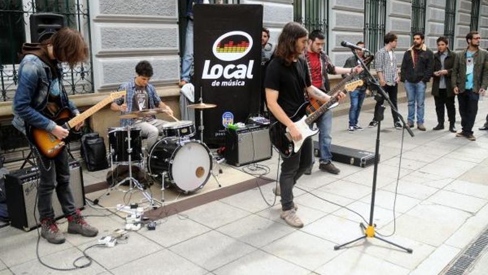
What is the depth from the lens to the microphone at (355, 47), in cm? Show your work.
Opposite edges: (341, 41), (369, 52)
Real size across the line of sight: about 26.9 cm
Apparent size = sqrt((369 - 341)^2 + (52 - 41)^2) = 30 px
Focal length: about 440 px
Depth = focal length * real size / apparent size = 440 * 26.9 / 30 = 394.5 cm
